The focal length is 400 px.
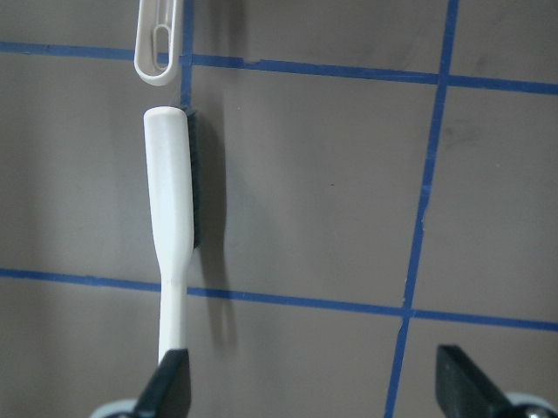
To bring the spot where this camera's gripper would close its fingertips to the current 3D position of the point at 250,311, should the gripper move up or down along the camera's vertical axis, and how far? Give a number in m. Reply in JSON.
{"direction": "down", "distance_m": 0.054}

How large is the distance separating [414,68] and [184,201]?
0.813 feet

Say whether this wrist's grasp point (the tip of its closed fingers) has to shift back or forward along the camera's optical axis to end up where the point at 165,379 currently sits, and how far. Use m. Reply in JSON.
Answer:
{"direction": "back", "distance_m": 0.039}

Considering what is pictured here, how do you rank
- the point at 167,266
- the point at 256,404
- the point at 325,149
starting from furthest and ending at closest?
the point at 256,404
the point at 325,149
the point at 167,266

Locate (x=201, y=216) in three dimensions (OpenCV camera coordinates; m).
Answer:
(-0.086, 0.011, 0.419)

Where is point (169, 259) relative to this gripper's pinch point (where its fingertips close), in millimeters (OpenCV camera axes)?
(-117, -10, 213)

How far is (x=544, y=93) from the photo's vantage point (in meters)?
0.377

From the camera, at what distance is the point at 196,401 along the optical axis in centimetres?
46.2

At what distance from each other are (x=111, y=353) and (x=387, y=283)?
0.317 m

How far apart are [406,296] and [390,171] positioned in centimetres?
13.4

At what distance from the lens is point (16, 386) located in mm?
469

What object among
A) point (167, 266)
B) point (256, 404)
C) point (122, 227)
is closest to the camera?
point (167, 266)

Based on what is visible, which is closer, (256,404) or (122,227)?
(122,227)

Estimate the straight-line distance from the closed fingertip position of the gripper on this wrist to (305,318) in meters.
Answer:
0.283

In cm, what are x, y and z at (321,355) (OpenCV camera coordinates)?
(4.1, 16.5, 44.3)

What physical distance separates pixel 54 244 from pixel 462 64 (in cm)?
45.2

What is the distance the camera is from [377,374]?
444 mm

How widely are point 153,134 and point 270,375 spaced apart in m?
0.289

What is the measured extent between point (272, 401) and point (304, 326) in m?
0.099

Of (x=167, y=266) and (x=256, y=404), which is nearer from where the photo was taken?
(x=167, y=266)

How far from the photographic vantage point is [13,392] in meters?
0.471

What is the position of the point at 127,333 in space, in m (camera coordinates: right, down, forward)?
(-0.174, 0.142, 0.448)

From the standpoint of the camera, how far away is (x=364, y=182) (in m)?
0.403

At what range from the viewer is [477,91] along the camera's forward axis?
0.380 meters

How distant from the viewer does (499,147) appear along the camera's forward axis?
15.34 inches

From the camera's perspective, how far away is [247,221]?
41.8cm

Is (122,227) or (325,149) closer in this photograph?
(325,149)
